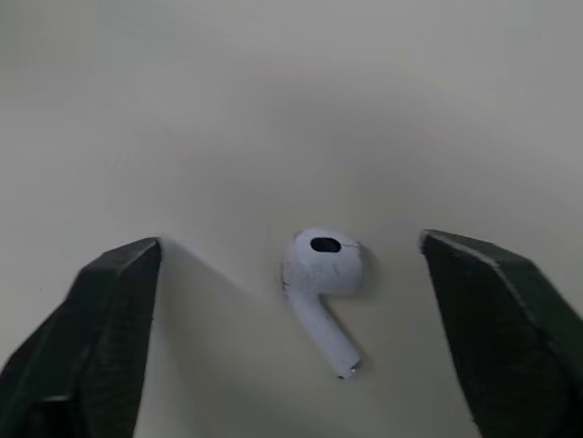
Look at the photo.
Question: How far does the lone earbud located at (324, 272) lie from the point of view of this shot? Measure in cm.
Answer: 10.0 cm

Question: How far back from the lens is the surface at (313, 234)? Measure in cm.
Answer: 10.3 cm

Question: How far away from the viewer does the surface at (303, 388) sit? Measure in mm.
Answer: 98 mm

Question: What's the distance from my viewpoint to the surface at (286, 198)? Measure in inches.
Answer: 4.2 in

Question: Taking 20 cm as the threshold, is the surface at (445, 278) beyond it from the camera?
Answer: No

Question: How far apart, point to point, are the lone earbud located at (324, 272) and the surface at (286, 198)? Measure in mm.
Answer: 18 mm

